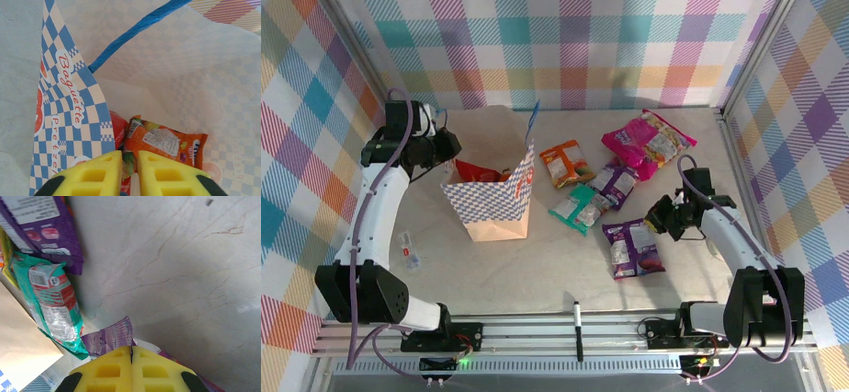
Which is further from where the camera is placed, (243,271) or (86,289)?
(86,289)

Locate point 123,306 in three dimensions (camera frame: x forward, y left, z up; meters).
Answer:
(0.186, 0.006, -0.014)

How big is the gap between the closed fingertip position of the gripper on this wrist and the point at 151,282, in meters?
0.08

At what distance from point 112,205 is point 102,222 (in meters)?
0.02

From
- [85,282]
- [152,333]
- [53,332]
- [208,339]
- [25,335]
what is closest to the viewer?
[208,339]

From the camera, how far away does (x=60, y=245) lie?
0.17 m

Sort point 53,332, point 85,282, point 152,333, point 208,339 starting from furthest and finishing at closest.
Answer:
1. point 53,332
2. point 85,282
3. point 152,333
4. point 208,339

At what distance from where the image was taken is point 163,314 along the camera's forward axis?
15.9 centimetres

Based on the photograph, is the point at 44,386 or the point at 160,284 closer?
the point at 160,284

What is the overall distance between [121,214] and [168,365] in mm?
120

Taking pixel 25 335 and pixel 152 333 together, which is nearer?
pixel 152 333

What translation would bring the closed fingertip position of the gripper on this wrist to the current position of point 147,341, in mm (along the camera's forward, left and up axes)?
(98, -21, -20)

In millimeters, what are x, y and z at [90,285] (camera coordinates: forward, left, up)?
(202, 48, 12)

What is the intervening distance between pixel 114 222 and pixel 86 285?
3.69 inches

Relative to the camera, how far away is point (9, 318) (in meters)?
0.33

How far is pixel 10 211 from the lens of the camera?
0.16 metres

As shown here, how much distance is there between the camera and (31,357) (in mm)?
329

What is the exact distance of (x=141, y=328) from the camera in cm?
18.6

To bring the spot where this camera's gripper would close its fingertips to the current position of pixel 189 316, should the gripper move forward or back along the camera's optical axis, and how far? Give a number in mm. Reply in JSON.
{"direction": "forward", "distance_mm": 50}

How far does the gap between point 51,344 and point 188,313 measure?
0.34m

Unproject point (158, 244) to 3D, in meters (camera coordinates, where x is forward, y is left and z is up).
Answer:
(0.128, -0.024, 0.040)

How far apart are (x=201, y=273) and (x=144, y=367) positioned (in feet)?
0.28

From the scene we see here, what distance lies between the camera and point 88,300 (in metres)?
0.22

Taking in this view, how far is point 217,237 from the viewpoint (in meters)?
0.10

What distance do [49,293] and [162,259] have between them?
14.2 cm

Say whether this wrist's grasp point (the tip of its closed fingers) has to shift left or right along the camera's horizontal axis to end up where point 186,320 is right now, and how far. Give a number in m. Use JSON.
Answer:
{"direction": "right", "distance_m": 0.052}

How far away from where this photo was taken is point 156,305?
0.16 m
